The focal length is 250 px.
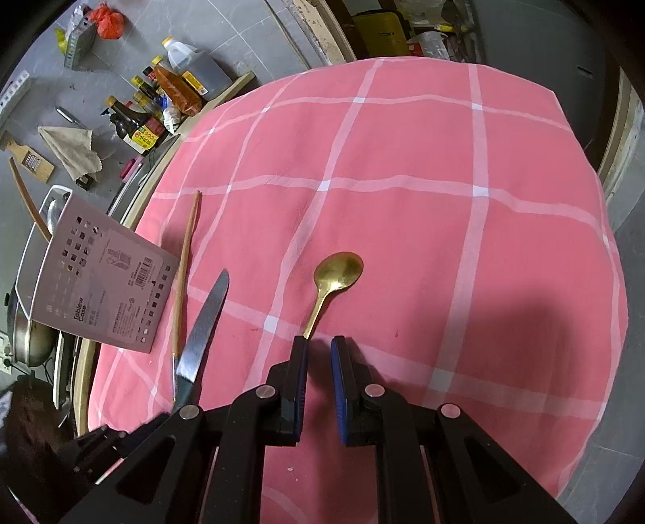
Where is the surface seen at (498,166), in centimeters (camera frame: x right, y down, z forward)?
(11.1, -7.0, 11.1)

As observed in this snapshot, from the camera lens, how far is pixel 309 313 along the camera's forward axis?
0.136m

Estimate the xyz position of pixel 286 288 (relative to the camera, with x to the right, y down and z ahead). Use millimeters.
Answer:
(-20, 4, 150)

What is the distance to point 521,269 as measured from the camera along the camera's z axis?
0.091 metres

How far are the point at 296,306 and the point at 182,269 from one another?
0.130m

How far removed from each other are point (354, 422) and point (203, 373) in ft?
0.426

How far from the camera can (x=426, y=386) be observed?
3.70 inches

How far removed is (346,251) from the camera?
0.139 metres

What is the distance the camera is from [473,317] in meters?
0.095

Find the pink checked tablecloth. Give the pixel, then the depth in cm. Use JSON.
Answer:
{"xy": [444, 226], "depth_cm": 11.7}

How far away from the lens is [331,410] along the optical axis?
11.1 centimetres

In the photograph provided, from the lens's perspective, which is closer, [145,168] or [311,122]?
[311,122]

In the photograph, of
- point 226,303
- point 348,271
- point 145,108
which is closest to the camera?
point 348,271

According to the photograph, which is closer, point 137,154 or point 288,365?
point 288,365

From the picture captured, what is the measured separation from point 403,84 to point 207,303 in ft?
0.853

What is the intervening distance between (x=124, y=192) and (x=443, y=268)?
0.927 m

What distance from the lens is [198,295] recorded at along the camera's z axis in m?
0.186

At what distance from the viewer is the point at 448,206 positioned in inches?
4.68
